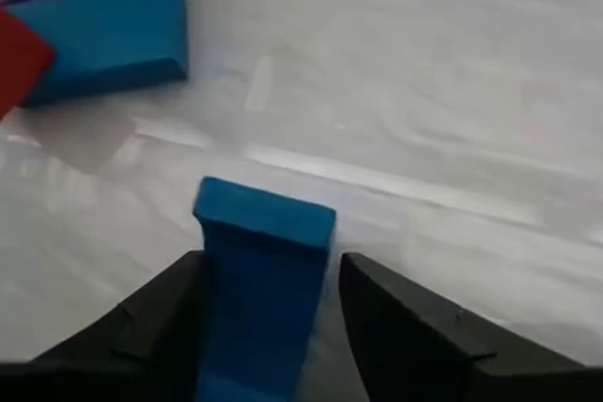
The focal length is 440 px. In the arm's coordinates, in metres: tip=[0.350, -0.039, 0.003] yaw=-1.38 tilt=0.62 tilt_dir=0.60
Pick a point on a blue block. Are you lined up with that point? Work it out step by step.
Blue block: pixel (113, 26)
Where the gripper would land if it went straight down: (279, 269)
Gap right in the image ≈ -0.048 m
Gap up in the image ≈ 0.070 m
Image right, in the arm's axes = (cos(yaw), sin(yaw)) = (cos(-1.38), sin(-1.38)) = (0.190, -0.982)
Image up, in the arm's axes = (-sin(yaw), cos(yaw)) = (0.982, 0.190)
Move = gap right · image right + gap up · image up = -0.048 · (0.190, -0.982) + 0.070 · (0.982, 0.190) = (0.060, 0.060) m
New position = tip + move = (0.350, -0.039) + (0.060, 0.060) = (0.410, 0.021) m
Distance to move = √(0.060² + 0.060²) = 0.085 m
Lined up (within 0.02 m)? 0.085 ≥ 0.02, so no
